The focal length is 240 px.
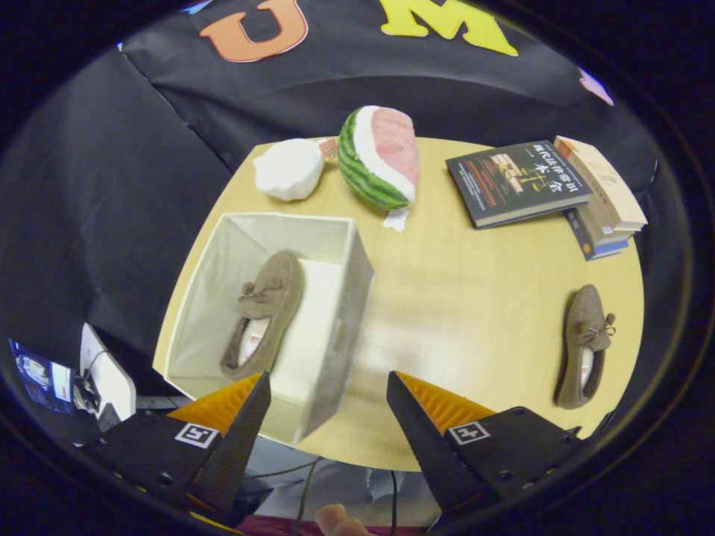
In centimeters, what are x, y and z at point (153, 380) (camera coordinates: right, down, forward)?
(-98.6, 64.0, 70.8)

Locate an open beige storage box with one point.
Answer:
(344, 245)

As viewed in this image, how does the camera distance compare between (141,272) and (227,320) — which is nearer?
(227,320)

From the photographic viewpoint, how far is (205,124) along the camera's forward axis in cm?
60.2

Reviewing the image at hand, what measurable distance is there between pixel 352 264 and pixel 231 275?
0.630 feet

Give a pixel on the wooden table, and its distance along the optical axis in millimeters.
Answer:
(462, 313), 332 millimeters

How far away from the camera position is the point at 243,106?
53.9 cm

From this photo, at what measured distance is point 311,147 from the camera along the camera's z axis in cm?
42.4

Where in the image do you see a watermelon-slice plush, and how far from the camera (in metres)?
(378, 157), 0.345 metres

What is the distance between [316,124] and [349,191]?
15.12 inches

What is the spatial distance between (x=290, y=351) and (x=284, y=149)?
437 mm

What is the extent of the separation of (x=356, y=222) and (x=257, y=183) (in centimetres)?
22.3

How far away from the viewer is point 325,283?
0.386 metres

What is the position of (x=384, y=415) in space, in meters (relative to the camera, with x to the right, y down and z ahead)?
(0.045, 0.242, 0.283)

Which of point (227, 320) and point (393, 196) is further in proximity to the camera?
point (393, 196)

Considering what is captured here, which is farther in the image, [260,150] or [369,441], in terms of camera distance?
[260,150]

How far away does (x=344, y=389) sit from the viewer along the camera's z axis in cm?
31.2

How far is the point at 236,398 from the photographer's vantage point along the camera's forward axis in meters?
0.097

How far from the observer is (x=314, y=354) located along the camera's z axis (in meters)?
0.333

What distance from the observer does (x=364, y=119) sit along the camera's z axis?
0.364m
